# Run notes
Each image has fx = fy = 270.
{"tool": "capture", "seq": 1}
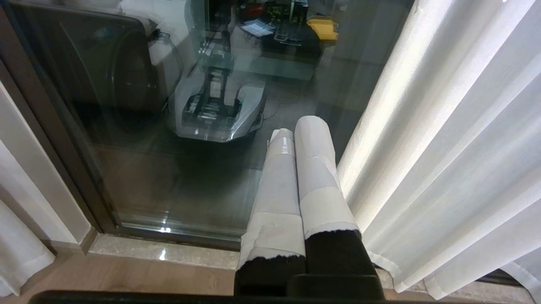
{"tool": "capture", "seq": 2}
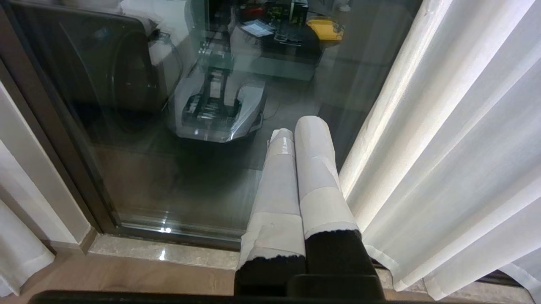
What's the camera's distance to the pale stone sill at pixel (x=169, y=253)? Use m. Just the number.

1.033

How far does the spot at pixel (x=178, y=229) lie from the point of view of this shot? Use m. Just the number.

1.076

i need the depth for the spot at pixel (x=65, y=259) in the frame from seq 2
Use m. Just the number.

1.008

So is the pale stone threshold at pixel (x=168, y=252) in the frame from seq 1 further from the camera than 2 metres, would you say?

No

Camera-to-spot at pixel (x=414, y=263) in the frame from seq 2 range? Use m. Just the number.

0.965

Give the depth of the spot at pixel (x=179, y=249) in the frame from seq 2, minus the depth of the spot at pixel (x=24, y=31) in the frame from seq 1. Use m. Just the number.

0.456

